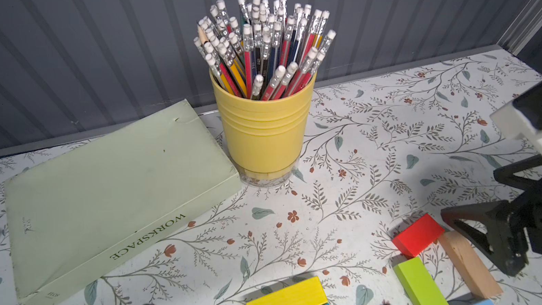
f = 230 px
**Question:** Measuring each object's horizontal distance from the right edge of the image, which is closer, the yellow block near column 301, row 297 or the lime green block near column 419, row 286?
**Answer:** the lime green block

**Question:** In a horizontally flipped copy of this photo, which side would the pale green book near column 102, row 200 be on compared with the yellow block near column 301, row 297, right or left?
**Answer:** right

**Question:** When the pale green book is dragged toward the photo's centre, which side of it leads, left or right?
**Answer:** right

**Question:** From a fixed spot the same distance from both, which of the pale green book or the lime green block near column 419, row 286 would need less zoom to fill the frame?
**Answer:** the pale green book

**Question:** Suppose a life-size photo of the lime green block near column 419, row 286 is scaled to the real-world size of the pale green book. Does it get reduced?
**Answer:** no

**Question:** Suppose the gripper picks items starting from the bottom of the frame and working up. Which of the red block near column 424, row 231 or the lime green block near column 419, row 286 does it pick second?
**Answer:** the red block

